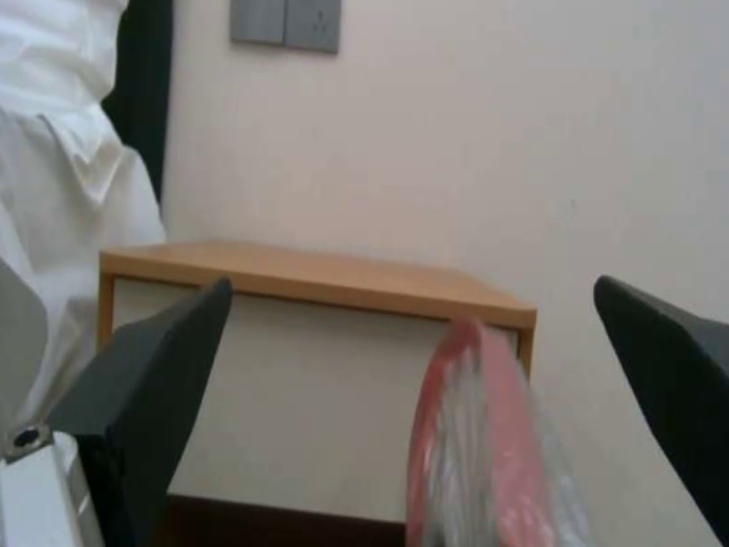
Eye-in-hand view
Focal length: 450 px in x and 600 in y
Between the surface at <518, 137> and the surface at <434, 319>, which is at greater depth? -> the surface at <518, 137>
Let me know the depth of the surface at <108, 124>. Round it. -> 54 centimeters
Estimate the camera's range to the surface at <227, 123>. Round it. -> 72 centimeters
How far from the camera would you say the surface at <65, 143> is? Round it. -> 46 centimeters
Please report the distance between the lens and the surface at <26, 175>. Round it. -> 42 centimeters
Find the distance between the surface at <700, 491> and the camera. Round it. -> 8 centimeters
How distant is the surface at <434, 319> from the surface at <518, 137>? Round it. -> 43 centimeters
